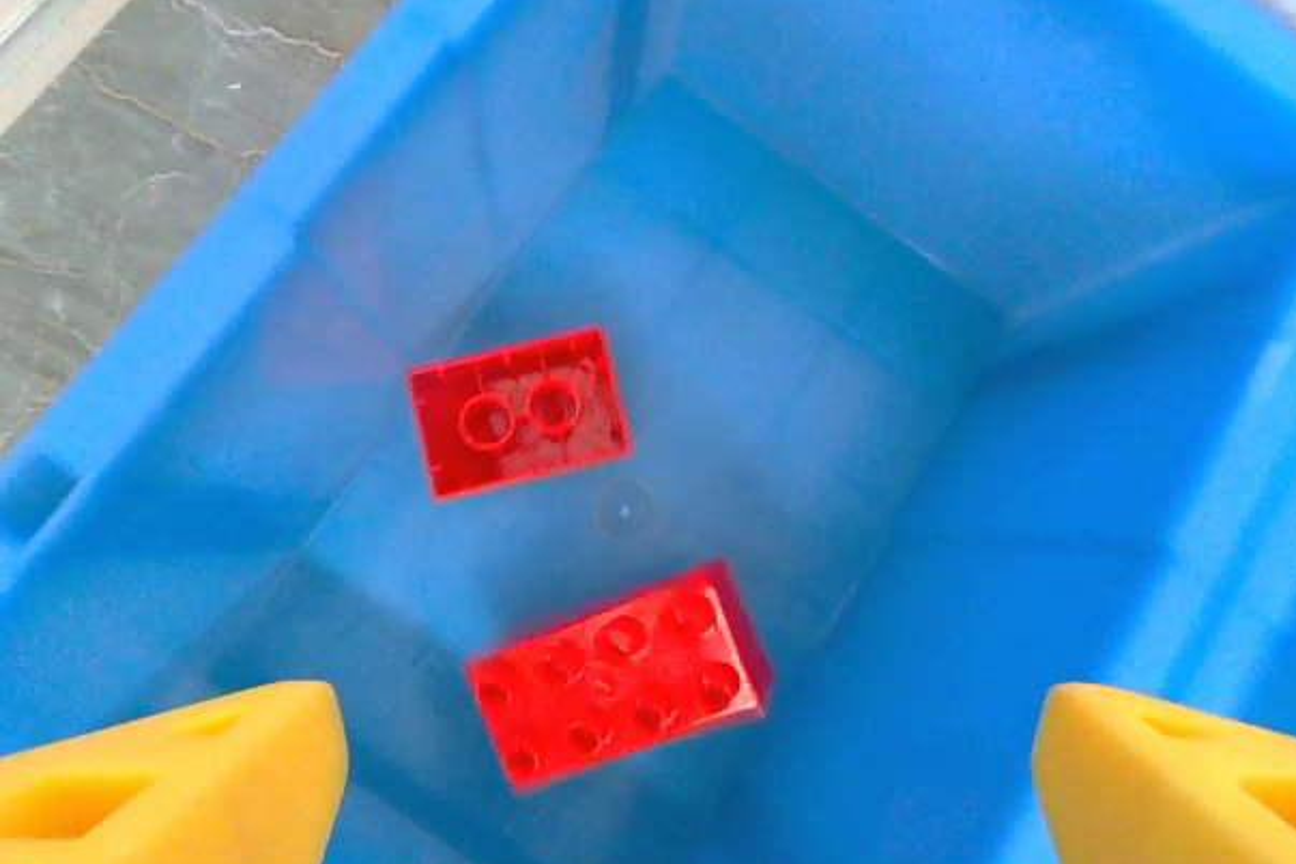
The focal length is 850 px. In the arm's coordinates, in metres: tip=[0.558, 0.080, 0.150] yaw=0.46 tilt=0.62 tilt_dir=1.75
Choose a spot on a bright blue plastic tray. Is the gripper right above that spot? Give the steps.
Bright blue plastic tray: pixel (1118, 173)
Going straight down, the gripper lands at: (611, 632)
Offset right in the picture ~ 0.100 m
Offset up in the picture ~ 0.092 m
Picture right, in the arm's axes = (cos(yaw), sin(yaw)) = (cos(0.46), sin(0.46)) = (0.896, 0.444)
Picture up, in the arm's axes = (-sin(yaw), cos(yaw)) = (-0.444, 0.896)
Move = offset right * picture right + offset up * picture up = 0.100 * (0.896, 0.444) + 0.092 * (-0.444, 0.896) = (0.049, 0.127) m
New position = tip + move = (0.558, 0.080) + (0.049, 0.127) = (0.607, 0.207) m
Distance to move = sqrt(0.049**2 + 0.127**2) = 0.136 m
Lined up (within 0.02 m)? 0.136 >= 0.02, so no
